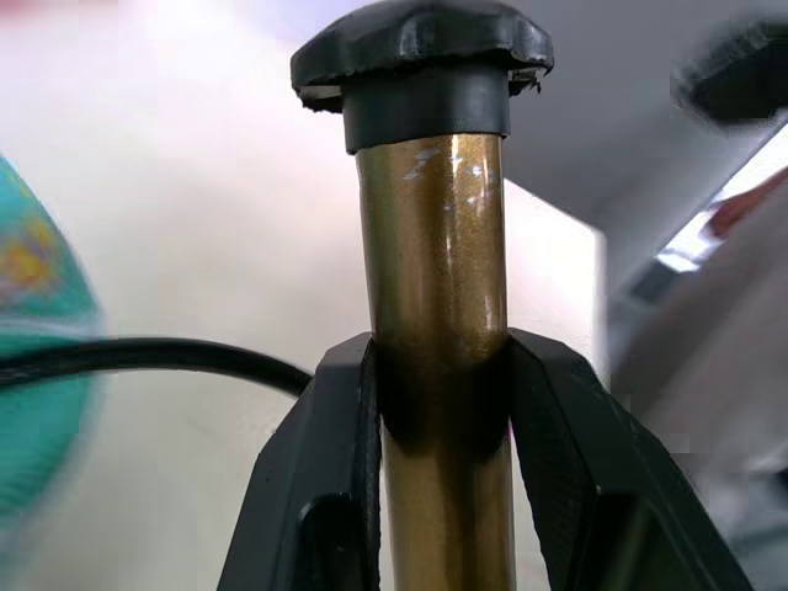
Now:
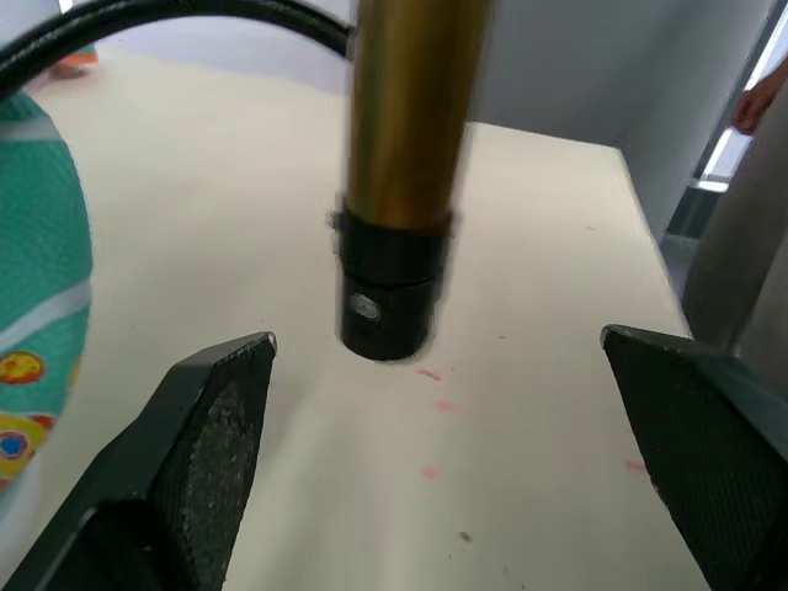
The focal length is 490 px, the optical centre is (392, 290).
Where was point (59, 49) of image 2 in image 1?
moved
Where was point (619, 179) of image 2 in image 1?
[595, 270]
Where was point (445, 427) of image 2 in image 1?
hidden
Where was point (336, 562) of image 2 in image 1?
out of view
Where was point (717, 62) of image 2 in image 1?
[716, 164]
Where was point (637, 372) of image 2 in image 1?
on the gripper
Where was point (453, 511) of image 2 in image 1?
out of view
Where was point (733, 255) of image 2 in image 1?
[672, 344]
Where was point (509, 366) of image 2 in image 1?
hidden
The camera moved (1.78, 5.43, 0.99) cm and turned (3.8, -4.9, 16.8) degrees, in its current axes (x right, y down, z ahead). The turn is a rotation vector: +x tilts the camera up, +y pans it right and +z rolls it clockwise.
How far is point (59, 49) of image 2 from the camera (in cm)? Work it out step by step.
In image 1: it moved, so can't triangulate
Depth ≈ 10.2 cm
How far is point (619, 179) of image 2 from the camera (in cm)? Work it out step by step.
In image 1: (595, 270)
Lens distortion: small
Without the rotation = (595, 270) rotated by (-3.8, 4.9, -16.8) degrees = (634, 236)
Shift in y = 236 − 179 = 57 px
Pixels from centre = 236 − 290 = -54 px
Depth = (focal length × move down − pixels from centre × move ahead) ÷ shift = (490 × 5.43 − (-54) × 0.99) ÷ 57 = (2660.7 − (-53.46)) ÷ 57 = 2714.16 ÷ 57 = 47.6 cm
